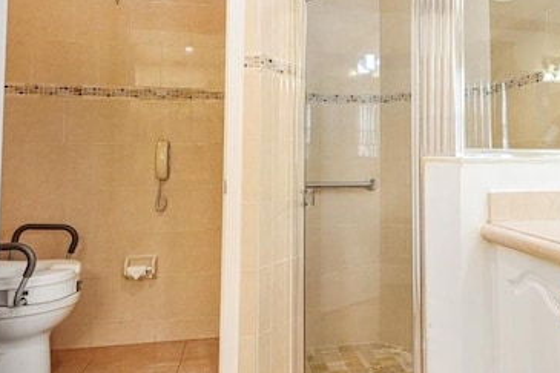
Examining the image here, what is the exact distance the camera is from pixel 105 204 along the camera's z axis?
104 inches

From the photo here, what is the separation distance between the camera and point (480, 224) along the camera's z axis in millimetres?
1313

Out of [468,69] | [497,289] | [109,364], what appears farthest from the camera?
[109,364]

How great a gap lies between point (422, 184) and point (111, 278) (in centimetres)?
195

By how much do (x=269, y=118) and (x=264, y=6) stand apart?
0.46 meters

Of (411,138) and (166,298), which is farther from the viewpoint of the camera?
(166,298)

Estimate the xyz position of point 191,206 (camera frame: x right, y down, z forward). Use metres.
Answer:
(-0.52, 0.11, 2.68)

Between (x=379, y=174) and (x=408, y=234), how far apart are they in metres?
0.41

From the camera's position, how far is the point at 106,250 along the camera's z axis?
8.68 ft

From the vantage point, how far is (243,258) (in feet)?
5.57

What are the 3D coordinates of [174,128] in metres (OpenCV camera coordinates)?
(-0.62, -0.36, 2.64)

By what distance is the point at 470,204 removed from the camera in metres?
1.31

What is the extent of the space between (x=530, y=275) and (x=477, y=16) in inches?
41.2

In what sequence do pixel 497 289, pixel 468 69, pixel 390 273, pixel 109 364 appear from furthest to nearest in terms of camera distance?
pixel 109 364, pixel 390 273, pixel 468 69, pixel 497 289

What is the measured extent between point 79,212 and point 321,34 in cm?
173

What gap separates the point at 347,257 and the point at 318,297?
266 mm

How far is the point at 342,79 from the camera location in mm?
2155

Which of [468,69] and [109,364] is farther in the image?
[109,364]

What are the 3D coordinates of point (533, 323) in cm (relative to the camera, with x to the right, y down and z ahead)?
(70, 37, 111)

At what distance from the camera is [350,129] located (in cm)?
220

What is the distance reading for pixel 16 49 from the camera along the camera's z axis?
8.36 feet

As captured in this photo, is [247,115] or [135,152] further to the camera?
[135,152]

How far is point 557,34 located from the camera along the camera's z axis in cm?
163
